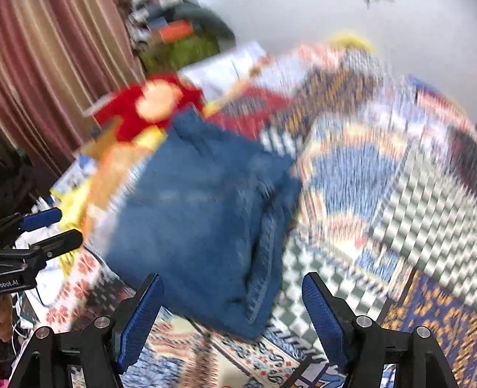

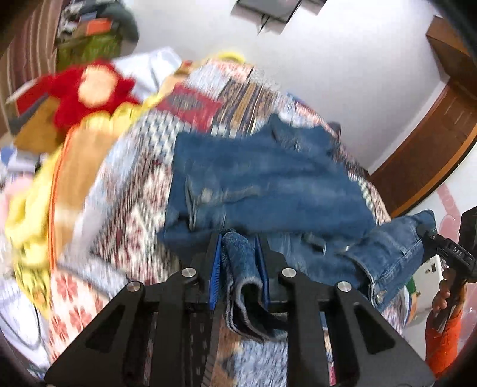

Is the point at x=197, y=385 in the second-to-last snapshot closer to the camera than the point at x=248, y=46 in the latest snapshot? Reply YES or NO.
YES.
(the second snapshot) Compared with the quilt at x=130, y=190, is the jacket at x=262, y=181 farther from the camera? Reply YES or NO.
YES.
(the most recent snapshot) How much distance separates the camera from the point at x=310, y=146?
Around 40.3 cm.
